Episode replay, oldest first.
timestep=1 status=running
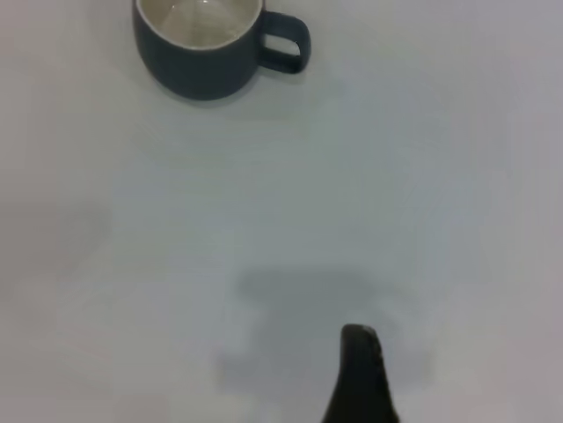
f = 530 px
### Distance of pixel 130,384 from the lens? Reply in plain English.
The depth of pixel 130,384 is 38.9 cm.

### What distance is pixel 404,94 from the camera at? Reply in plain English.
The camera sees pixel 404,94 at a depth of 44.0 cm.

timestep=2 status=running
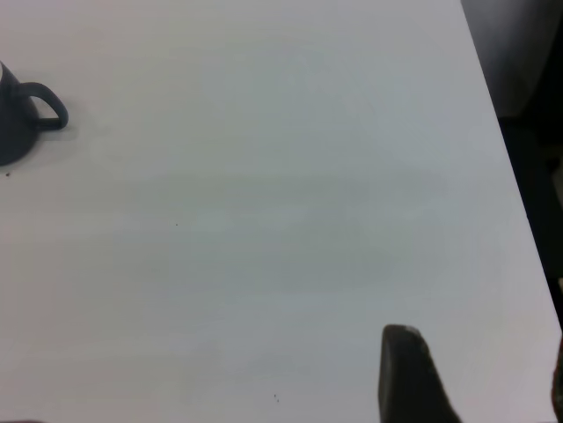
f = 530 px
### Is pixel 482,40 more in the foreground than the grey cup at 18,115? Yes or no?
No.

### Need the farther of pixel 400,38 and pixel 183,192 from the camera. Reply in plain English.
Of pixel 400,38 and pixel 183,192, the one with the larger depth is pixel 400,38.

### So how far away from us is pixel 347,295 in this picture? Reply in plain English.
Along the camera's viewing axis, pixel 347,295 is 48.5 cm out.

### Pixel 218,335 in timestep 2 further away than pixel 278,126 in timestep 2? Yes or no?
No.

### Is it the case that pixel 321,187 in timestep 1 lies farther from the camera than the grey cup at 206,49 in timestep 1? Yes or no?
Yes.

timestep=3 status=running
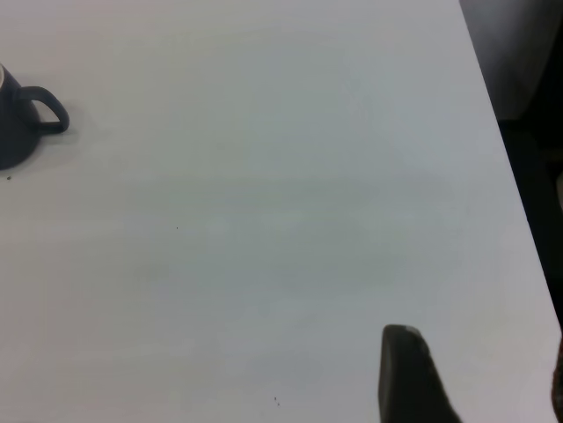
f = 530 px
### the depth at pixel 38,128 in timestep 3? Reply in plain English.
Seen from the camera, pixel 38,128 in timestep 3 lies at a depth of 55.2 cm.

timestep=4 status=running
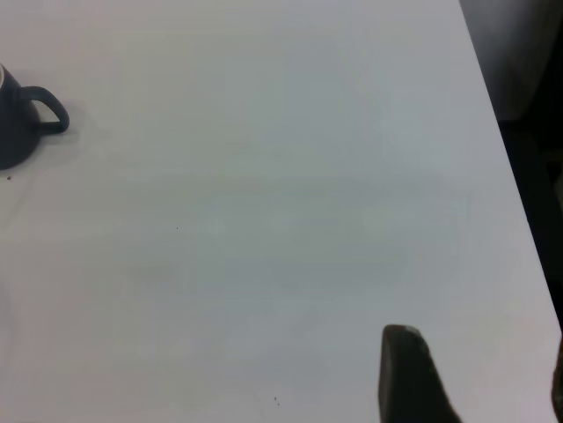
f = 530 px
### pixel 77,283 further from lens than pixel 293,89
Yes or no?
No.

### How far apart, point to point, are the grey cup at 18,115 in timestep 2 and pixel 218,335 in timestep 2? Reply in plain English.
The actual distance between the grey cup at 18,115 in timestep 2 and pixel 218,335 in timestep 2 is close to 28.2 cm.

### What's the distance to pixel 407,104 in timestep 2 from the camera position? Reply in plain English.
By my estimate, pixel 407,104 in timestep 2 is 58.4 cm from the camera.

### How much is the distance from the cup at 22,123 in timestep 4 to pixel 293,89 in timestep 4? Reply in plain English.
The estimated distance from pixel 293,89 in timestep 4 to the cup at 22,123 in timestep 4 is 28.0 cm.

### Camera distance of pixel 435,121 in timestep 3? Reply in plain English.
The range from the camera to pixel 435,121 in timestep 3 is 57.8 cm.

